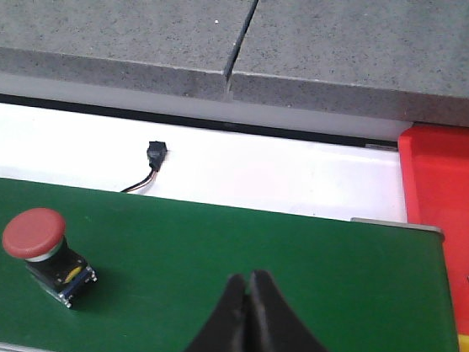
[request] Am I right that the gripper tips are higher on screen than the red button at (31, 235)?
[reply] No.
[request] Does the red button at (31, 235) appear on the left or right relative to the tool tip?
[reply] Relative to the end effector, the red button at (31, 235) falls on the left.
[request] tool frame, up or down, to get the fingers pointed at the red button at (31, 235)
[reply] In gripper coordinates, the vertical direction toward the red button at (31, 235) is down.
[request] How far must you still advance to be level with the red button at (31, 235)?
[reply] Depth-wise, along the approach, the red button at (31, 235) lies in front of the fingers by 5.5 in.
